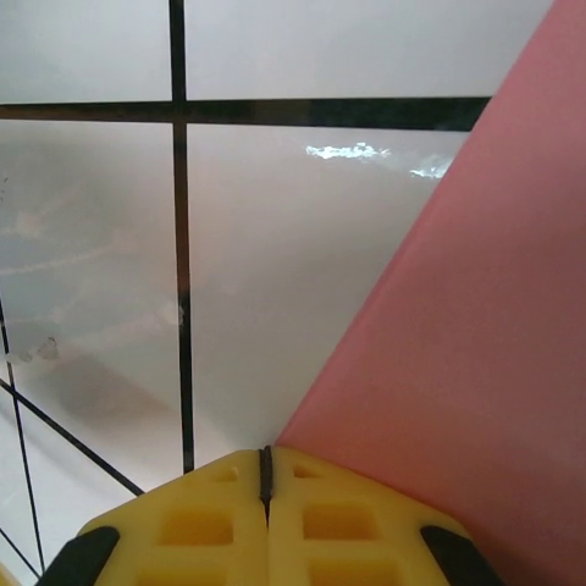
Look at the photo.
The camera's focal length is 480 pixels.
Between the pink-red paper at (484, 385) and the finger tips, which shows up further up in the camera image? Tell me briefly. In the camera image, the pink-red paper at (484, 385) appears further up.
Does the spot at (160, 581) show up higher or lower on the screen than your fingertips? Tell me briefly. The spot at (160, 581) is lower in the image.
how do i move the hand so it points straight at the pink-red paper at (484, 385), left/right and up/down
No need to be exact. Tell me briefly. Approximately 3 cm to the right and 3 cm up.
